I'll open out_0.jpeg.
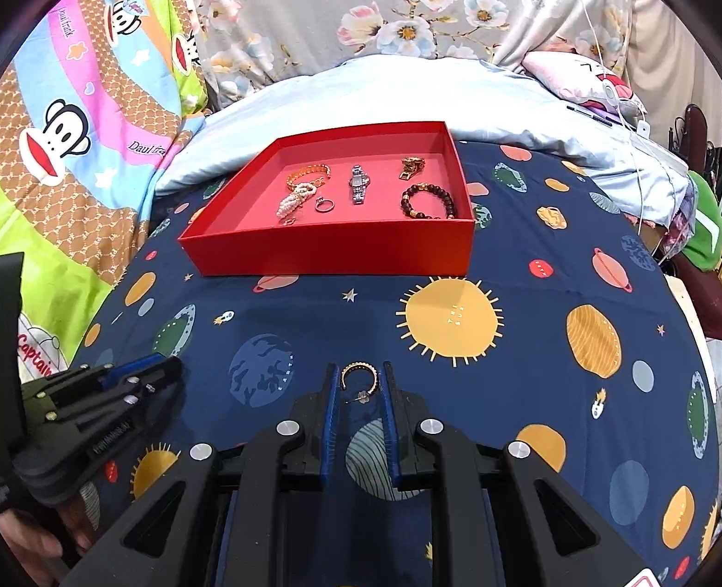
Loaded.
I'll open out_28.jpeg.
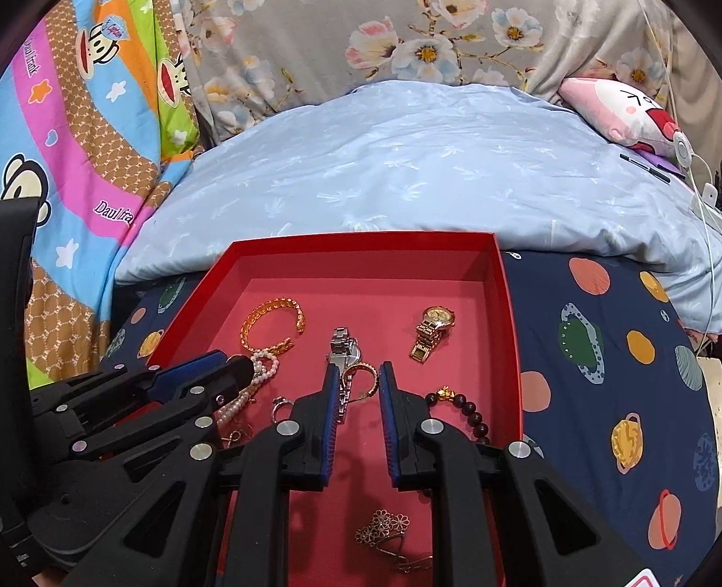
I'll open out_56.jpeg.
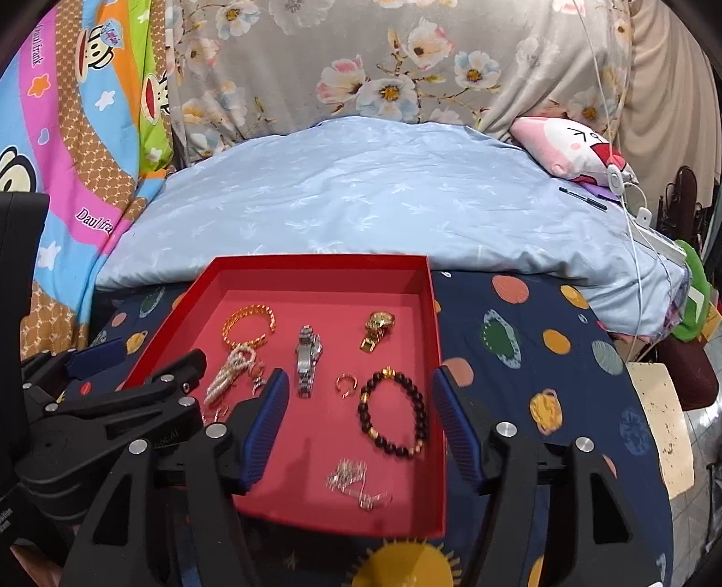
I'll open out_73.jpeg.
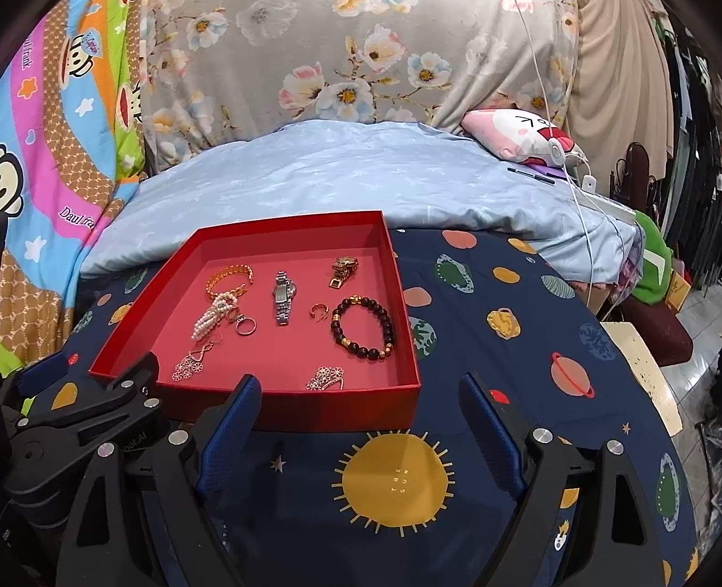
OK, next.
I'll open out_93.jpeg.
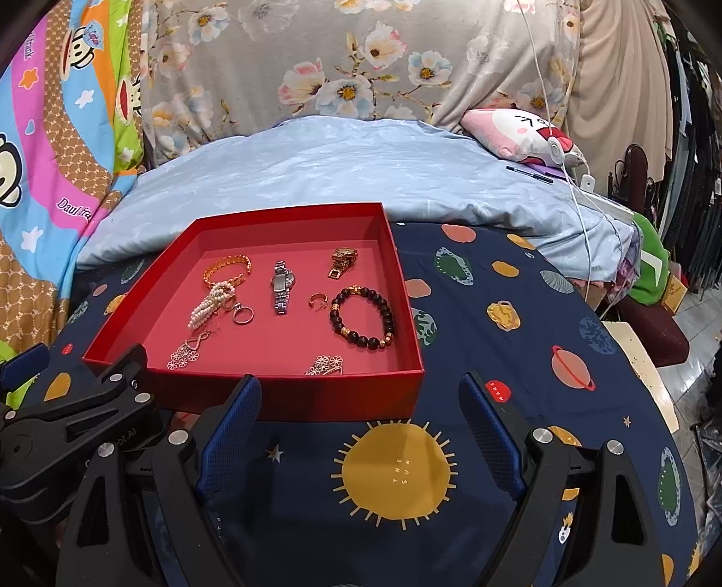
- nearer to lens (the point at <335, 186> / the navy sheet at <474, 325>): The navy sheet at <474, 325>
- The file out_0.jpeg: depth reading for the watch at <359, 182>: 0.292 m
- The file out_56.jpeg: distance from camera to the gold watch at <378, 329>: 0.248 m
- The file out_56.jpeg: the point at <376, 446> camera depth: 0.179 m
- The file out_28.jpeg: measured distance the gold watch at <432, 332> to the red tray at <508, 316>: 0.054 m
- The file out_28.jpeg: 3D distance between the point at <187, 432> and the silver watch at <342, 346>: 0.125 m
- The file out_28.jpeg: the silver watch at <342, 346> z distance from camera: 0.191 m
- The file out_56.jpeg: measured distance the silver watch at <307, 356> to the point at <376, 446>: 0.092 m
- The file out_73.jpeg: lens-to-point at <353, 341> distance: 0.229 m
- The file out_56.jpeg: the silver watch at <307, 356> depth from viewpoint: 0.231 m
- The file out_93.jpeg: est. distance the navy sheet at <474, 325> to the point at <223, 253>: 0.300 m
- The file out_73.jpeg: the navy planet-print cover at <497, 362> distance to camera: 0.205 m
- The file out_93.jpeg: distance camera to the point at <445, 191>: 0.412 m
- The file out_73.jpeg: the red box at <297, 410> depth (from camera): 0.146 m
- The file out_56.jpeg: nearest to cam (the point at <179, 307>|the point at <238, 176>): The point at <179, 307>
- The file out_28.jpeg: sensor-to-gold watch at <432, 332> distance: 0.182 m
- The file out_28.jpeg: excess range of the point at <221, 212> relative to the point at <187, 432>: 0.282 m
